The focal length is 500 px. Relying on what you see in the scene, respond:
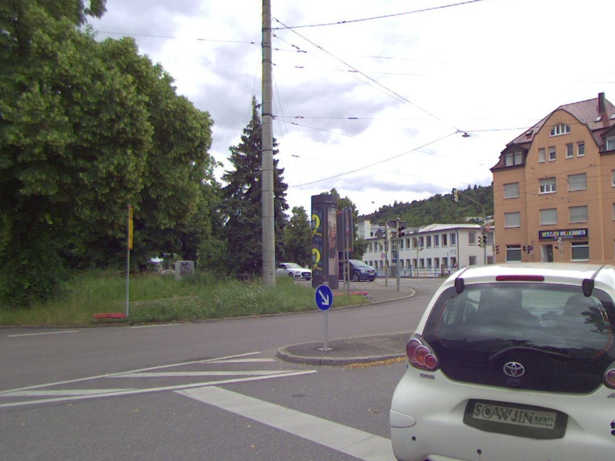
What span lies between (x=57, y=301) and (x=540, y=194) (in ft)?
160

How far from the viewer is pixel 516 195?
5426 cm

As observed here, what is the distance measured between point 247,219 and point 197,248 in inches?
145

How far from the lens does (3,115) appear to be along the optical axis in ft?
48.5

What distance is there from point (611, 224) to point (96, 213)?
47.4 m

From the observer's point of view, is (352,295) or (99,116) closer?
(99,116)

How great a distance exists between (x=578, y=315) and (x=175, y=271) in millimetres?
32234

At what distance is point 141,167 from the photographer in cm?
1875

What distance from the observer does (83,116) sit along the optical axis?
52.0 ft

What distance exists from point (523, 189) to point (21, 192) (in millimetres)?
49351

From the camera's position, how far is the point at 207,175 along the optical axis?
47848 mm

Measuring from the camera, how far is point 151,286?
28486mm

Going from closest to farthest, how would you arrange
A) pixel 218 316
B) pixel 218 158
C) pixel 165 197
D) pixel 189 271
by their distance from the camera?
1. pixel 218 316
2. pixel 165 197
3. pixel 189 271
4. pixel 218 158

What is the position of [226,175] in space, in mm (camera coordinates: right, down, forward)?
(-5015, -3288, 32085)

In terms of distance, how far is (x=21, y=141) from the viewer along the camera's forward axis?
48.2 ft

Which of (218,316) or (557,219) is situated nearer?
(218,316)

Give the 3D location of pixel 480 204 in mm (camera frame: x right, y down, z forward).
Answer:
(12800, -1825, 36543)

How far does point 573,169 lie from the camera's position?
4984 centimetres

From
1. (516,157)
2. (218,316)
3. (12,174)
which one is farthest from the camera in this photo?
(516,157)

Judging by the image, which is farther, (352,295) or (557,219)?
(557,219)

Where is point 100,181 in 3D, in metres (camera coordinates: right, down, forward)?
(-6.33, -1.45, 16.12)

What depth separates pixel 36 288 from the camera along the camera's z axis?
17.6 m

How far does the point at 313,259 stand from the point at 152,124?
10.9 m
